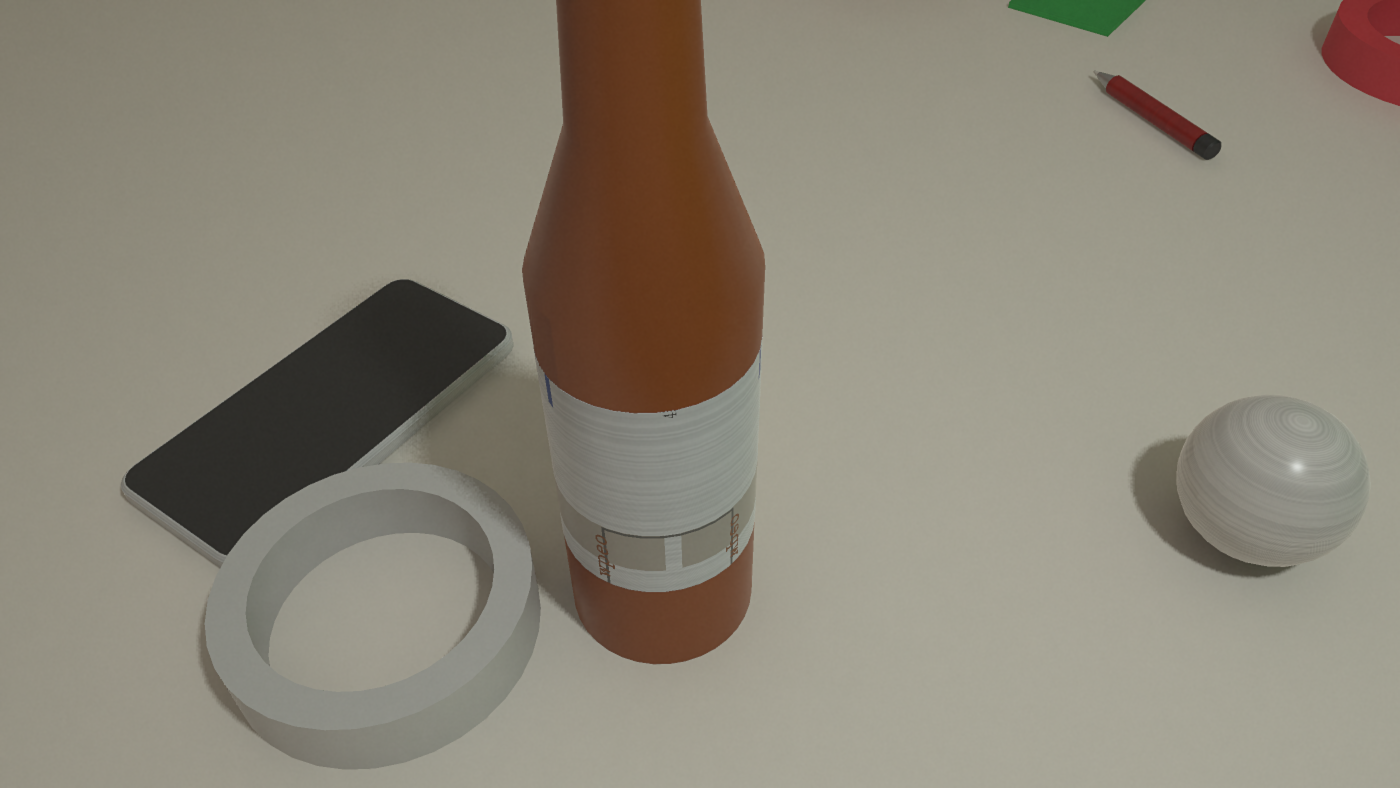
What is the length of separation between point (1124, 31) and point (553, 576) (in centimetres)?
49.5

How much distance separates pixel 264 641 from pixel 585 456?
142 mm

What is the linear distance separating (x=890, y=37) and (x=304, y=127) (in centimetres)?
33.8

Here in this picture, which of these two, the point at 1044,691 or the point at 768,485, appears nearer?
the point at 1044,691

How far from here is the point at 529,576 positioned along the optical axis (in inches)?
13.27

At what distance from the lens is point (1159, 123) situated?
1.831 feet

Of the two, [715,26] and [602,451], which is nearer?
[602,451]

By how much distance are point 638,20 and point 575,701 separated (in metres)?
0.211

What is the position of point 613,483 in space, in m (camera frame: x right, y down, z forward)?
(-0.023, 0.023, 0.281)

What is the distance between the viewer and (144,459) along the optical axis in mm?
395

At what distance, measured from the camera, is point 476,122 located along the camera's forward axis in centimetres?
57.5

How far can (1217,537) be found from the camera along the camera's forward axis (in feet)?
1.147

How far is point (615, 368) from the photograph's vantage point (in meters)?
0.251

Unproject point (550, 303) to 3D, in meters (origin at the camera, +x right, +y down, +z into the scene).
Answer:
(-0.035, -0.021, 0.249)

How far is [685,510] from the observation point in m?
0.289

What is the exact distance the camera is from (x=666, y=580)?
31.0cm

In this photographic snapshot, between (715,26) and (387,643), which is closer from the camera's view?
(387,643)
